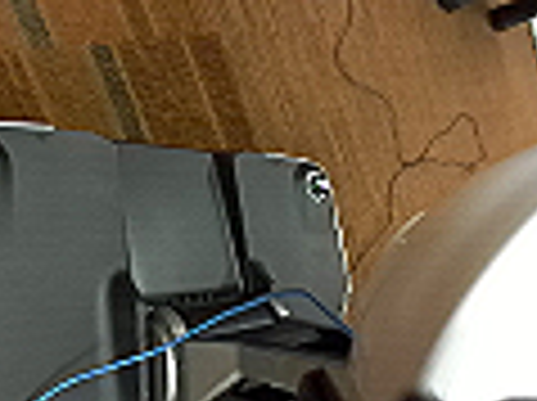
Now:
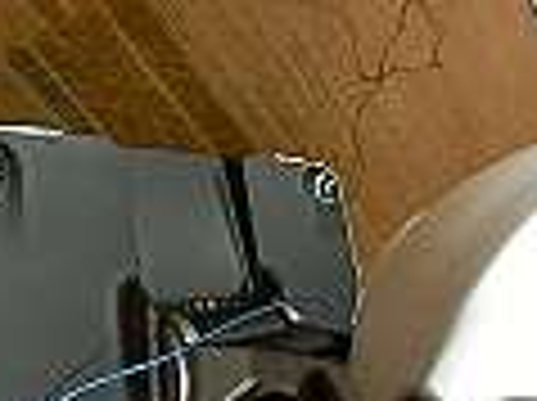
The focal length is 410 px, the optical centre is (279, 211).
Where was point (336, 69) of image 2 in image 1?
[371, 153]
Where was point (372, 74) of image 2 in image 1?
[406, 164]
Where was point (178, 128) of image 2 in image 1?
hidden
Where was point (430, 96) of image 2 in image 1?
hidden
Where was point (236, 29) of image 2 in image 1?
[291, 91]
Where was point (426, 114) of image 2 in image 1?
hidden
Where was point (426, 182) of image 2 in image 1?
hidden
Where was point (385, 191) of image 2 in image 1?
hidden
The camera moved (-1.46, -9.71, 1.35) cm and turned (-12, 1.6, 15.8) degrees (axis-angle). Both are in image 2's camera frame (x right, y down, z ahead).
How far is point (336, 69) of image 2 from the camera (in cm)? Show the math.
Match in image 1: (371, 153)
Lens distortion: small
With the camera's turn undone = (371, 153) rotated by (12, -1.6, -15.8) degrees = (332, 40)
Shift in y = 40 − 69 = -29 px
Pixels from centre = 40 − 211 = -171 px
Depth = (focal length × move down − pixels from centre × move ahead) ÷ shift = (410 × (-9.71) − (-171) × 1.35) ÷ (-29) = (-3981.1 − (-230.85)) ÷ (-29) = -3750.25 ÷ (-29) = 129.3 cm
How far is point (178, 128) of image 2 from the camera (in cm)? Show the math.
Match in image 1: hidden, so can't triangulate
Depth by eye ≈ 91.4 cm
